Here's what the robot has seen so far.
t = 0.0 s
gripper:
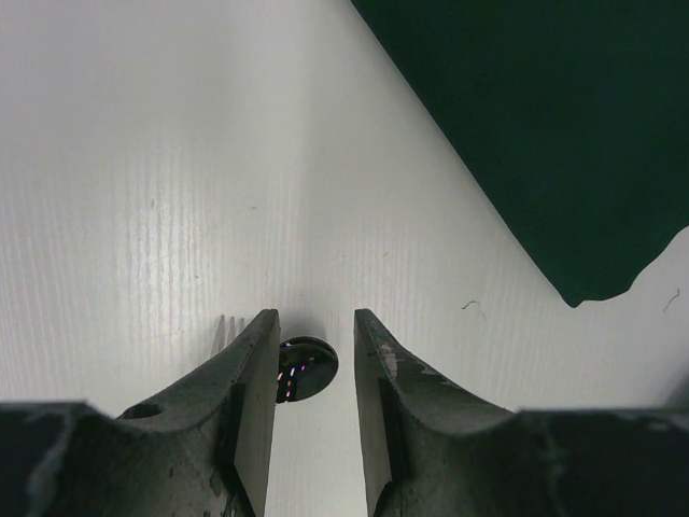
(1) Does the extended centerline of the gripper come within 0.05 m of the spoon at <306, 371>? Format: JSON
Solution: {"estimate": false}
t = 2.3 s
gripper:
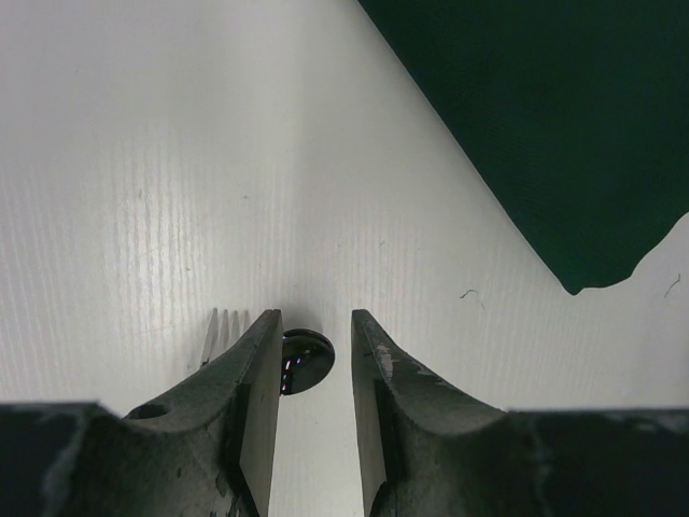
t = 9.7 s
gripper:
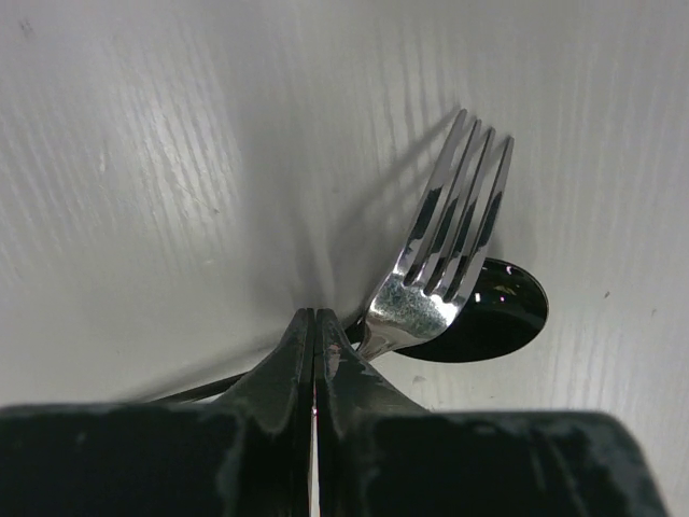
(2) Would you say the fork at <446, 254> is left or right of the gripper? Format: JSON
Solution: {"estimate": "right"}
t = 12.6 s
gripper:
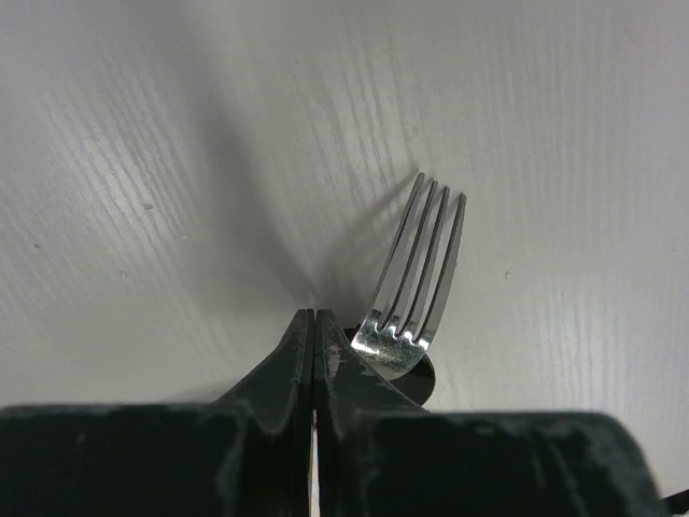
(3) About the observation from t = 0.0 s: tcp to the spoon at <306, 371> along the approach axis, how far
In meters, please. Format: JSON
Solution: {"estimate_m": 0.036}
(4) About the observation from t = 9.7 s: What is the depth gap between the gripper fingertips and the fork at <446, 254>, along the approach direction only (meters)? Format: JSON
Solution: {"estimate_m": 0.007}
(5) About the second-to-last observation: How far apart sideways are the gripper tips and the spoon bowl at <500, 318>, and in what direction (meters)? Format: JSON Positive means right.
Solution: {"right_m": 0.055}
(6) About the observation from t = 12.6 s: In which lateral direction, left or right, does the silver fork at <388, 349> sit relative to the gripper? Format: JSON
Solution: {"estimate": "right"}
